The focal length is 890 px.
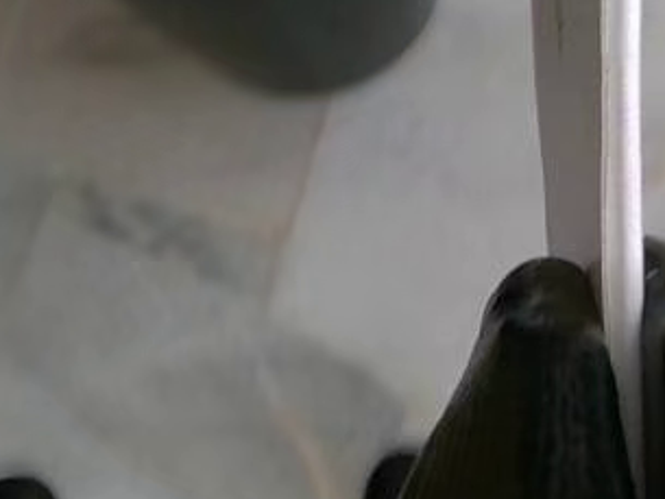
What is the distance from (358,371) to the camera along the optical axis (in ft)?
2.328

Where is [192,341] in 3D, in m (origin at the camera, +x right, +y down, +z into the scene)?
(-0.109, 0.073, 0.731)

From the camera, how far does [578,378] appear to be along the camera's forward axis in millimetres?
64

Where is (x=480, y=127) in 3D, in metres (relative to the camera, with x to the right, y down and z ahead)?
(0.121, -0.099, 0.714)

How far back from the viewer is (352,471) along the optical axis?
2.306ft

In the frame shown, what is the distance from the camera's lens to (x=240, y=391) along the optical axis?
72.1 cm

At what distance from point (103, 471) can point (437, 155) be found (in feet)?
1.187

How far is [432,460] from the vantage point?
0.065 metres

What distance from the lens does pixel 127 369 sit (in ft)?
2.418

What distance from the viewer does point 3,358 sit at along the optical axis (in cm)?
75.4

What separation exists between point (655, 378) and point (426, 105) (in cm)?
66.8

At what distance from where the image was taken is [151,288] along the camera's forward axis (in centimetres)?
74.1

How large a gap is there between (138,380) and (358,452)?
18.4 cm

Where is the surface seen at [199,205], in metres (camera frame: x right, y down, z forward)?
(-0.106, -0.035, 0.743)

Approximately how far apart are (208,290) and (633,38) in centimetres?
67.5

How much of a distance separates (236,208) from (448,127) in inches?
7.25

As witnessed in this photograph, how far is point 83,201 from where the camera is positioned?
2.489 feet

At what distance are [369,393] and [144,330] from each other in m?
0.187
